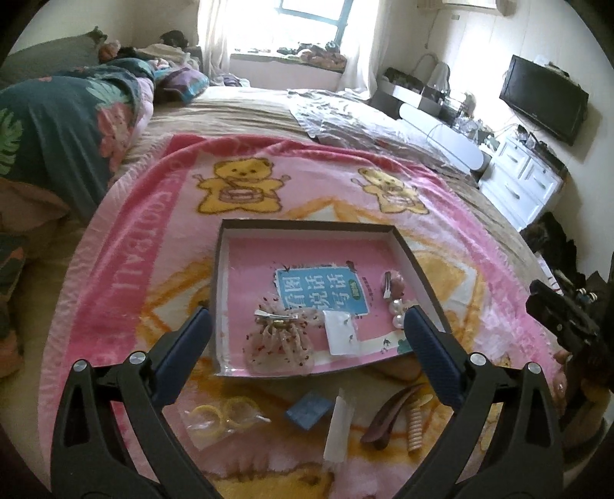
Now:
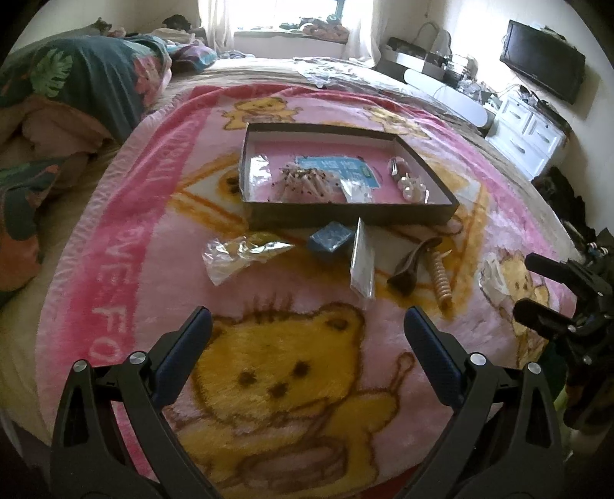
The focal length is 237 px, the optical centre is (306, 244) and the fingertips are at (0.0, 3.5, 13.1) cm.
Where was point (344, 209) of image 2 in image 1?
[324, 374]
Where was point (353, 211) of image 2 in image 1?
[334, 374]
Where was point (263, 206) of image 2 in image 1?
[237, 379]
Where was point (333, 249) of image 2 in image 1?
[309, 427]
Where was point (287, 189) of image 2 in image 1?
[262, 352]
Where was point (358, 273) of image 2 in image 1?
[332, 449]
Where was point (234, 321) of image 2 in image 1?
[220, 477]
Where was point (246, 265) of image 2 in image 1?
[224, 433]
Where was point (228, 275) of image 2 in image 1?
[209, 441]
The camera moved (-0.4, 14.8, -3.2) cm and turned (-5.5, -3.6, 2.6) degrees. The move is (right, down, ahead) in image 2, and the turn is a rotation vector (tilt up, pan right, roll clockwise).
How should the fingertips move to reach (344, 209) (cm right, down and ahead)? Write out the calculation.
In image 1: (324, 374)
Lens distortion: too large to triangulate
Estimated depth ≈ 25.6 cm
Right of the camera = (x - centre x) · depth / focal length = (344 - 306) · 25.6 / 237 = 4.1 cm
Down from the camera = (y - centre y) · depth / focal length = (209 - 244) · 25.6 / 237 = -3.8 cm
From the fingertips = (right, down, depth) - fingertips = (4.1, -3.8, 25.6) - (0.0, 3.5, 13.1) = (4.1, -7.3, 12.5) cm
Between the fingers? no
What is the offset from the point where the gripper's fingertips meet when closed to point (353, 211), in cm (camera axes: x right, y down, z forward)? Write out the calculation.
In image 1: (334, 374)
Lens distortion: too large to triangulate
Estimated depth ≈ 26.1 cm
Right of the camera ≈ 5.3 cm
Down from the camera ≈ -3.8 cm
From the fingertips = (right, down, depth) - fingertips = (5.3, -3.8, 26.1) - (0.0, 3.5, 13.1) = (5.3, -7.3, 13.0) cm
Between the fingers? no
